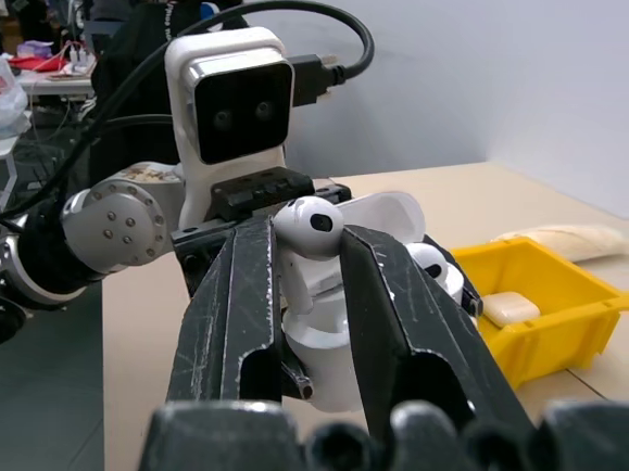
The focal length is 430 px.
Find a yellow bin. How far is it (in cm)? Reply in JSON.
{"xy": [524, 341], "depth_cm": 31.0}
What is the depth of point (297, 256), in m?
0.109
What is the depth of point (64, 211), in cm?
26.6
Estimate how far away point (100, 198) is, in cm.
25.6
